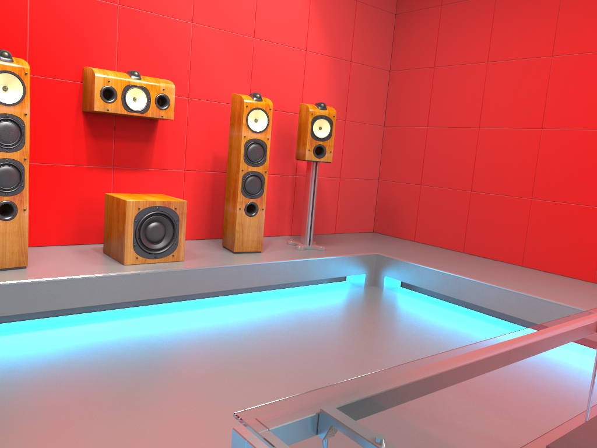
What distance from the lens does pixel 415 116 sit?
453 centimetres

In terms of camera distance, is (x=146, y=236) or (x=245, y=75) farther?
(x=245, y=75)

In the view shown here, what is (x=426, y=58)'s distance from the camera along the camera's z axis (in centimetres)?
443

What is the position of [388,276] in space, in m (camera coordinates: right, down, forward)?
(0.66, 0.38, 3.76)

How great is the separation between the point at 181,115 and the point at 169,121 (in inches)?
3.8

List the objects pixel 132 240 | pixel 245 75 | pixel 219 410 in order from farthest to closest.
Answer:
1. pixel 245 75
2. pixel 132 240
3. pixel 219 410

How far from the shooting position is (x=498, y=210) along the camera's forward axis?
3.94 meters

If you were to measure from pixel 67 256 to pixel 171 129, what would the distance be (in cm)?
111

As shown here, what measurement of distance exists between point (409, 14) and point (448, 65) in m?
0.66

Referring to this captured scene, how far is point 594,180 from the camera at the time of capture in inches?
134

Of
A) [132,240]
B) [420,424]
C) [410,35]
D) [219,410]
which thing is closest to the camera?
[420,424]

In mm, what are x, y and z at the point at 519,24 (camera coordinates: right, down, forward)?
(1618, -1456, 3781)

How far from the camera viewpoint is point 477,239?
409 centimetres

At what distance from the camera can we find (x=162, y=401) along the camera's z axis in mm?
1890

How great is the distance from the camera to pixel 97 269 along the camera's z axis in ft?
8.89

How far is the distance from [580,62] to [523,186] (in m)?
0.91

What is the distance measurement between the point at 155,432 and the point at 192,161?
2.29m

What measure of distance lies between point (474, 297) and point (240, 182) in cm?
164

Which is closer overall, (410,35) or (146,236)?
(146,236)

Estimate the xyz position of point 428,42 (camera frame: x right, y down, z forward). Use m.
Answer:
(1.11, -1.55, 4.41)

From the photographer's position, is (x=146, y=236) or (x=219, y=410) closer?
(x=219, y=410)

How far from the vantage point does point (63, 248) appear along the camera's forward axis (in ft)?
10.3

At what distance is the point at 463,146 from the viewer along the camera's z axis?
4166 millimetres
